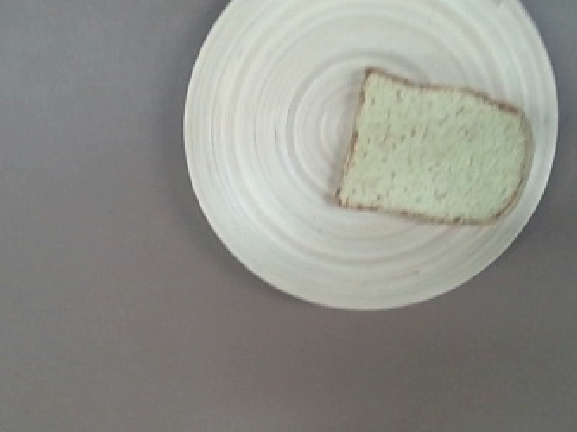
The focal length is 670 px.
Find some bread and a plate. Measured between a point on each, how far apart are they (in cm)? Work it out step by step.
Bread: at (441, 154), depth: about 54.7 cm
Plate: at (403, 4), depth: about 53.7 cm
Gap across the image: about 12.4 cm
Depth gap = 54.7 - 53.7 = 1.0 cm
Total distance = sqrt(gap across the image^2 + depth gap^2) = sqrt(12.4^2 + 1.0^2) = 12.4 cm
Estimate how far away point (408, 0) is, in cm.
53.5
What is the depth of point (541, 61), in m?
0.528
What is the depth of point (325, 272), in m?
0.583
